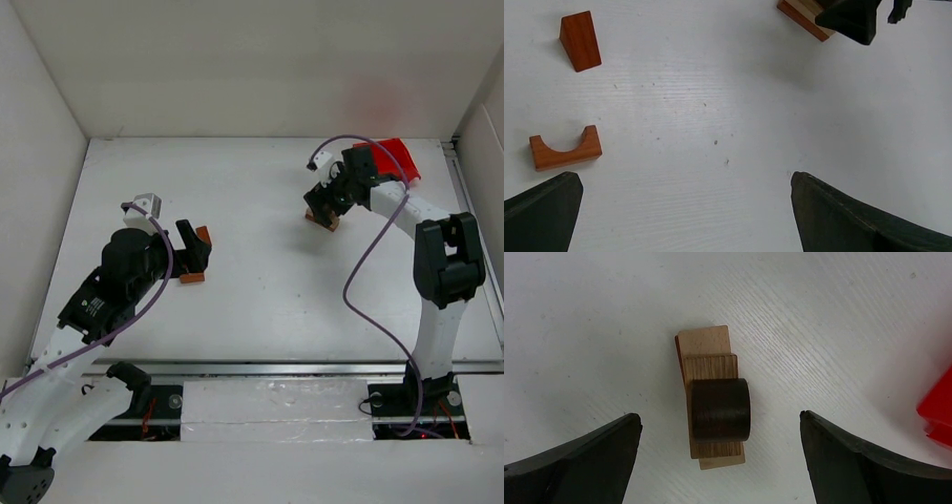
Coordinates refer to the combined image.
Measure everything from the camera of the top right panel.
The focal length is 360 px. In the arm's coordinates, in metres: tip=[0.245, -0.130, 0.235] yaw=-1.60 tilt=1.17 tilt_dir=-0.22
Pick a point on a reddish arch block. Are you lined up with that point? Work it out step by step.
Reddish arch block: pixel (565, 150)
Spot straight below the gripper: (603, 207)
Gap right in the picture ≈ -0.040 m
Gap up in the picture ≈ 0.054 m
Picture right, in the arm's axes = (cos(yaw), sin(yaw)) = (cos(-1.60), sin(-1.60)) = (-0.029, -1.000)
Picture up, in the arm's axes = (-sin(yaw), cos(yaw)) = (1.000, -0.029)
Move = gap right * picture right + gap up * picture up = -0.040 * (-0.029, -1.000) + 0.054 * (1.000, -0.029) = (0.055, 0.038) m
New position = tip + move = (0.245, -0.130) + (0.055, 0.038) = (0.300, -0.092) m
Distance to move = sqrt(0.055^2 + 0.038^2) = 0.067 m
Lined up (within 0.02 m)? 0.067 >= 0.02, so no
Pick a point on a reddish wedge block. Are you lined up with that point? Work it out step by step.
Reddish wedge block: pixel (579, 42)
Spot straight below the gripper: (603, 207)
Gap right in the picture ≈ -0.036 m
Gap up in the picture ≈ 0.159 m
Picture right, in the arm's axes = (cos(yaw), sin(yaw)) = (cos(-1.60), sin(-1.60)) = (-0.029, -1.000)
Picture up, in the arm's axes = (-sin(yaw), cos(yaw)) = (1.000, -0.029)
Move = gap right * picture right + gap up * picture up = -0.036 * (-0.029, -1.000) + 0.159 * (1.000, -0.029) = (0.160, 0.031) m
New position = tip + move = (0.245, -0.130) + (0.160, 0.031) = (0.405, -0.099) m
Distance to move = sqrt(0.160^2 + 0.031^2) = 0.163 m
Lined up (within 0.02 m)? 0.163 >= 0.02, so no
